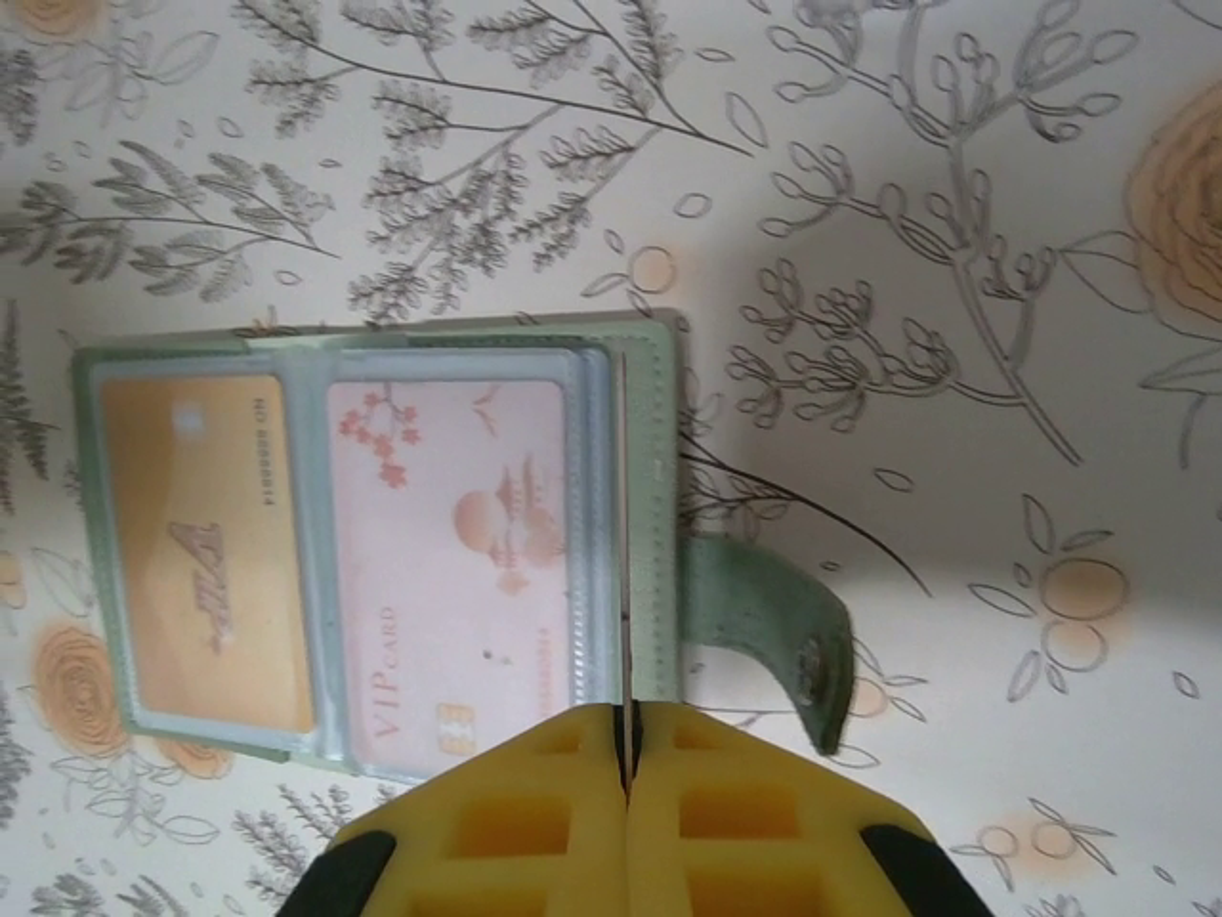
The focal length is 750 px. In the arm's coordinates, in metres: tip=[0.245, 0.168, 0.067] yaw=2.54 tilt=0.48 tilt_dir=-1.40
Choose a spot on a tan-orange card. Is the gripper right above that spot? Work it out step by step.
Tan-orange card: at (201, 575)
Going straight down, the gripper lands at: (719, 612)
Gap right in the image ~ -0.126 m
Gap up in the image ~ 0.000 m
Image right, in the arm's axes = (cos(yaw), sin(yaw)) = (cos(2.54), sin(2.54)) = (-0.824, 0.566)
Image up, in the arm's axes = (-sin(yaw), cos(yaw)) = (-0.566, -0.824)
Move = gap right * image right + gap up * image up = -0.126 * (-0.824, 0.566) + 0.000 * (-0.566, -0.824) = (0.104, -0.071) m
New position = tip + move = (0.245, 0.168) + (0.104, -0.071) = (0.349, 0.097) m
Length of the move = sqrt(0.104**2 + (-0.071)**2) = 0.126 m
Lined up (within 0.02 m)? 0.126 >= 0.02, so no
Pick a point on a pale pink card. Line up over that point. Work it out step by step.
Pale pink card: at (461, 554)
Going straight down, the gripper lands at: (719, 612)
Gap right in the image ~ -0.052 m
Gap up in the image ~ 0.010 m
Image right, in the arm's axes = (cos(yaw), sin(yaw)) = (cos(2.54), sin(2.54)) = (-0.824, 0.566)
Image up, in the arm's axes = (-sin(yaw), cos(yaw)) = (-0.566, -0.824)
Move = gap right * image right + gap up * image up = -0.052 * (-0.824, 0.566) + 0.010 * (-0.566, -0.824) = (0.037, -0.038) m
New position = tip + move = (0.245, 0.168) + (0.037, -0.038) = (0.282, 0.130) m
Length of the move = sqrt(0.037**2 + (-0.038)**2) = 0.053 m
Lined up before moving (within 0.02 m)? 0.053 >= 0.02, so no
